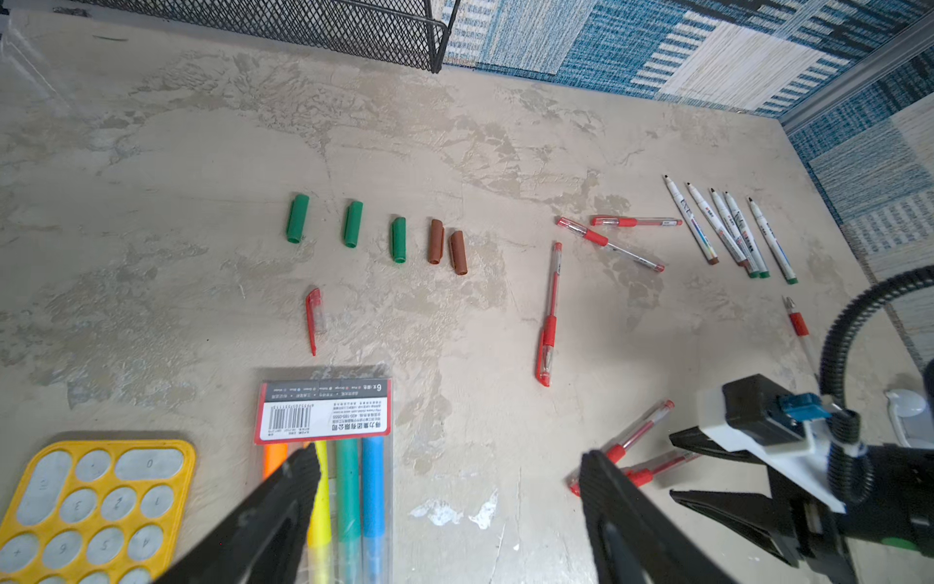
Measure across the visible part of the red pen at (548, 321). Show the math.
Real size ≈ 14.8 cm
Opposite edges: (542, 384), (557, 242)
Apparent size = √((557 − 542)² + (384 − 242)²) = 143 px
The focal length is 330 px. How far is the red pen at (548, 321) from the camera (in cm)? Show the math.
Depth = focal length × real size ÷ apparent size = 330 × 14.8 ÷ 143 = 34.2 cm
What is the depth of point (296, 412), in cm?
23.0
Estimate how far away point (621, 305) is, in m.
0.368
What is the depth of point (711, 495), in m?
0.280
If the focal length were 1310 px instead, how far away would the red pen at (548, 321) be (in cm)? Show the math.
Depth = focal length × real size ÷ apparent size = 1310 × 14.8 ÷ 143 = 135.6 cm
